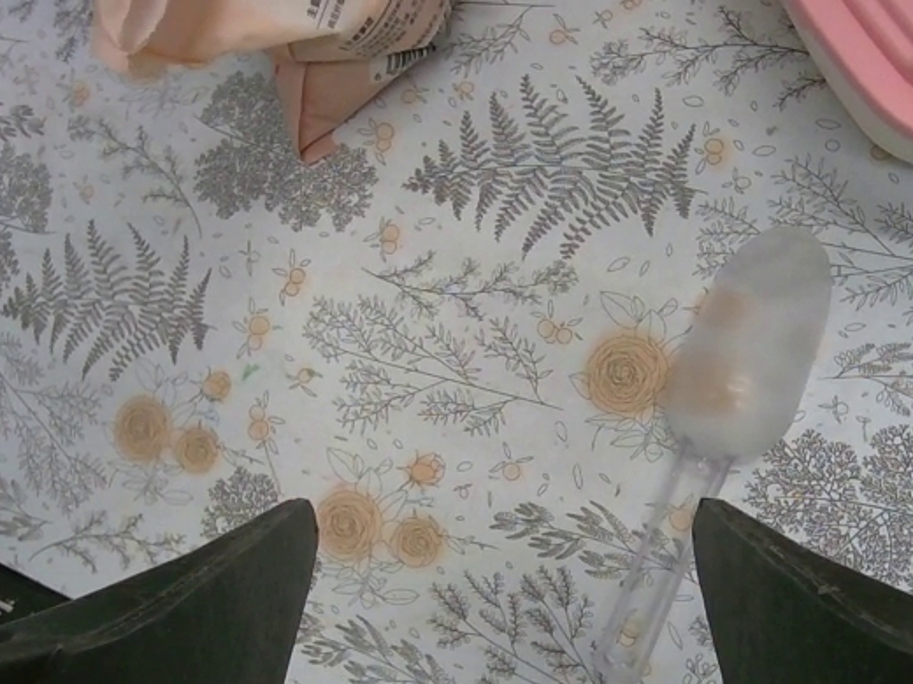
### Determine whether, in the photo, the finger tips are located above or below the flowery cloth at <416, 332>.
The finger tips appear below the flowery cloth at <416, 332> in the photo.

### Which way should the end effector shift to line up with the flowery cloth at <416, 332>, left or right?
Pretty sure it's left.

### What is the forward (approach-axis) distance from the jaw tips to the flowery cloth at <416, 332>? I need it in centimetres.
About 20.2 centimetres, forward only.

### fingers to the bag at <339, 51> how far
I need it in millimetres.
282 millimetres from the fingertips.

